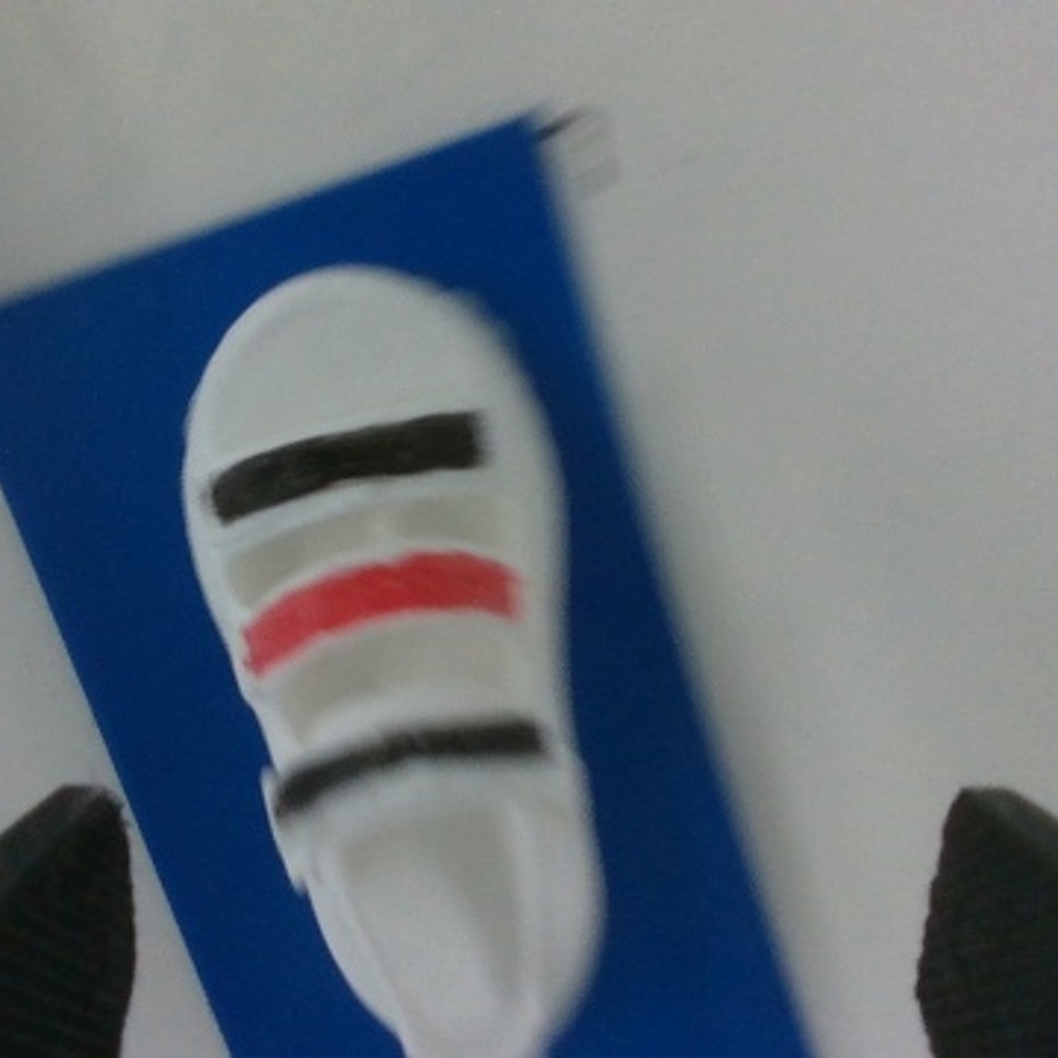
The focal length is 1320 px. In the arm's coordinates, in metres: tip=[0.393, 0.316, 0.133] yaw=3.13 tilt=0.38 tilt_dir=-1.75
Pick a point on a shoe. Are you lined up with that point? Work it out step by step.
Shoe: pixel (386, 662)
Going straight down, the gripper lands at: (465, 774)
Offset right in the image: about -0.011 m
Offset up in the image: about 0.016 m
Image right, in the arm's axes = (cos(yaw), sin(yaw)) = (cos(3.13), sin(3.13)) = (-1.000, 0.012)
Image up, in the arm's axes = (-sin(yaw), cos(yaw)) = (-0.012, -1.000)
Move = offset right * image right + offset up * image up = -0.011 * (-1.000, 0.012) + 0.016 * (-0.012, -1.000) = (0.011, -0.016) m
New position = tip + move = (0.393, 0.316) + (0.011, -0.016) = (0.404, 0.300) m
Length of the move = sqrt(0.011^2 + (-0.016)^2) = 0.019 m
Lined up (within 0.02 m)? 0.019 < 0.02, so yes
